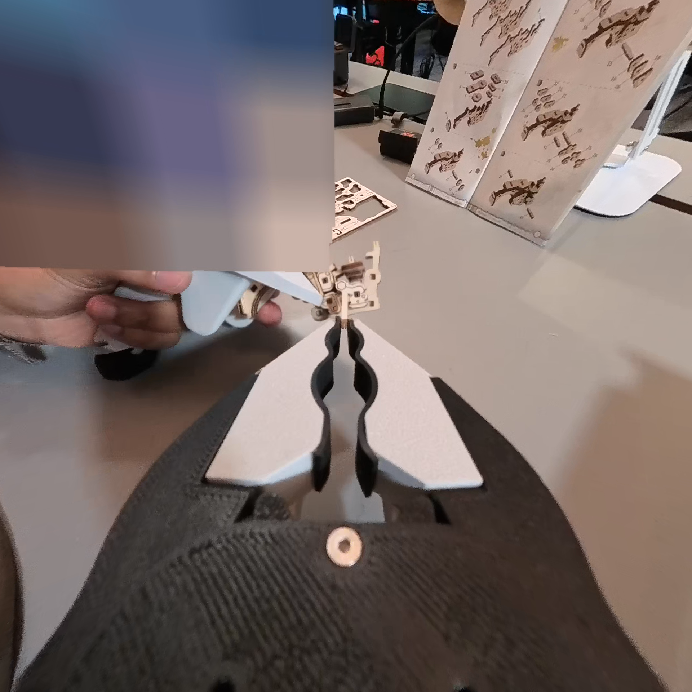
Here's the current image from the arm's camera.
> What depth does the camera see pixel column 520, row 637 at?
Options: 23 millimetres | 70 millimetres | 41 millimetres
41 millimetres
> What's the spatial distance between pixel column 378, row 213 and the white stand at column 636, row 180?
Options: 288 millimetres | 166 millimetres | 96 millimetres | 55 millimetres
288 millimetres
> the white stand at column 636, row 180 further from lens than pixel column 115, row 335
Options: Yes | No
Yes
